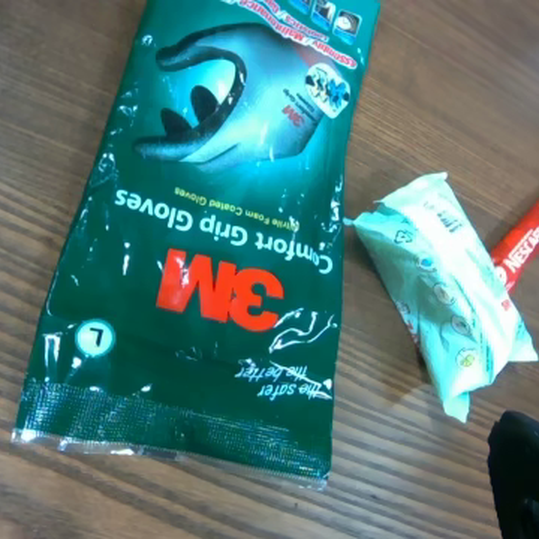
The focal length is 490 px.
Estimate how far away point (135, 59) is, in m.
0.241
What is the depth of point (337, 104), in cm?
27.7
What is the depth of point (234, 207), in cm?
23.8
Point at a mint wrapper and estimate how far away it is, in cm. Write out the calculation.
Position in the image: (446, 292)
Edge pixels: (396, 191), (495, 381)
Apparent size = √((495 - 396)² + (381 - 191)²) = 214 px
Real size ≈ 11.2 cm
Distance from the camera = focal length × real size / apparent size = 490 × 11.2 / 214 = 25.6 cm
